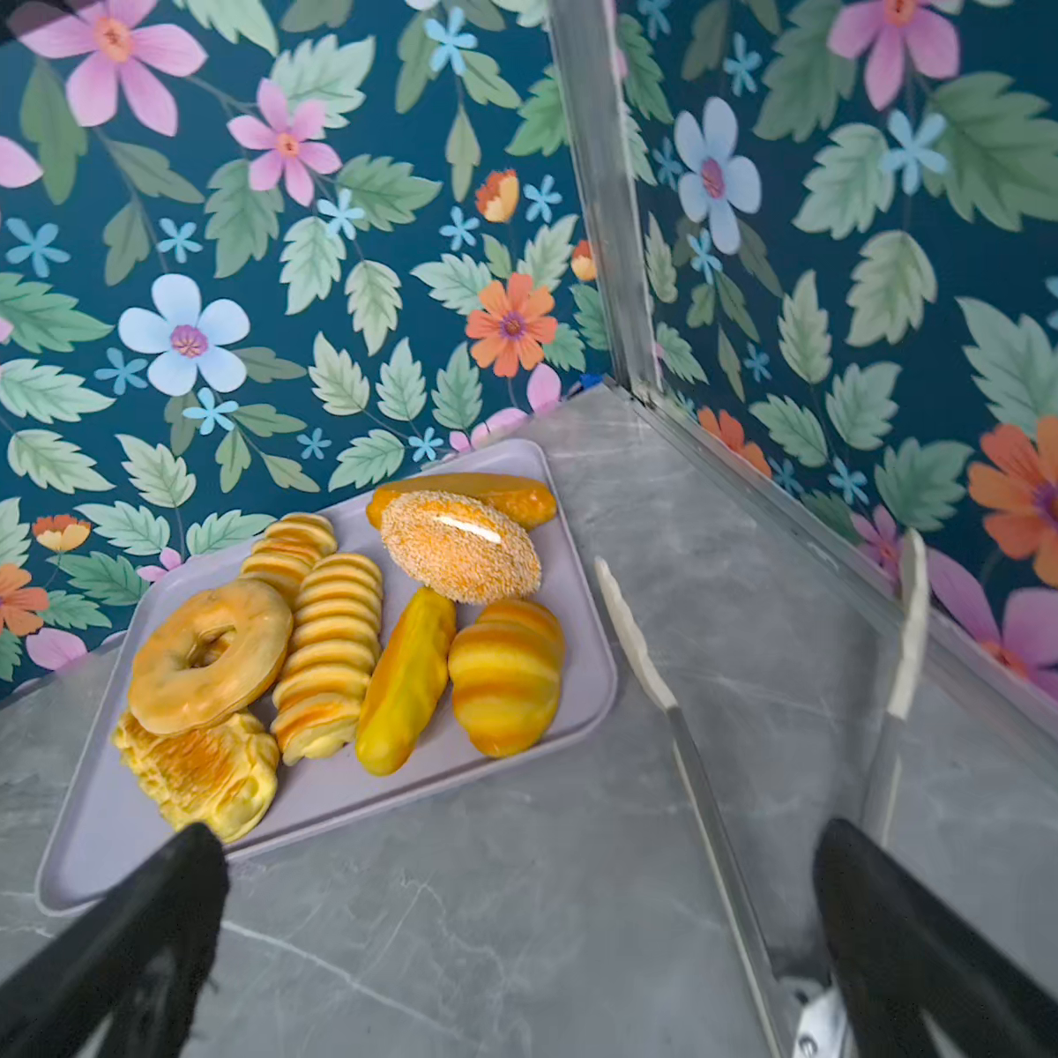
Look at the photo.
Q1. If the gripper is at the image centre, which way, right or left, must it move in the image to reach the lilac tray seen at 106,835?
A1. left

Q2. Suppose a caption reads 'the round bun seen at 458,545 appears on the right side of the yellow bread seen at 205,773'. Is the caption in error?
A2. no

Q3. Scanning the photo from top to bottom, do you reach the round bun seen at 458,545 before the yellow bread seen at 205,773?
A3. yes

